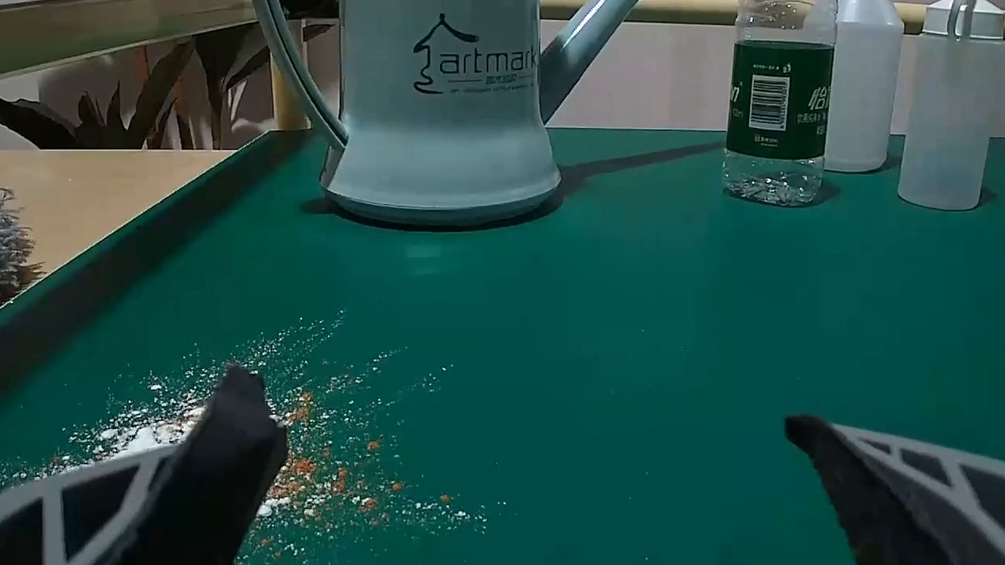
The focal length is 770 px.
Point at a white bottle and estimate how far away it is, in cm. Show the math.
Position in the image: (957, 57)
Opposite edges: (913, 72), (1002, 82)
Size in pixels = √((1002 - 913)² + (82 - 72)²) = 90 px
Actual size ≈ 5.4 cm
Distance = focal length · actual size / size in pixels = 770 · 5.4 / 90 = 46.2 cm
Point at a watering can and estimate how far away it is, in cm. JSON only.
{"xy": [449, 85], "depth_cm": 39.8}
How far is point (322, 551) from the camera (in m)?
0.180
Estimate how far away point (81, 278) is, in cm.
33.2
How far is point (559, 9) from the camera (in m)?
0.647
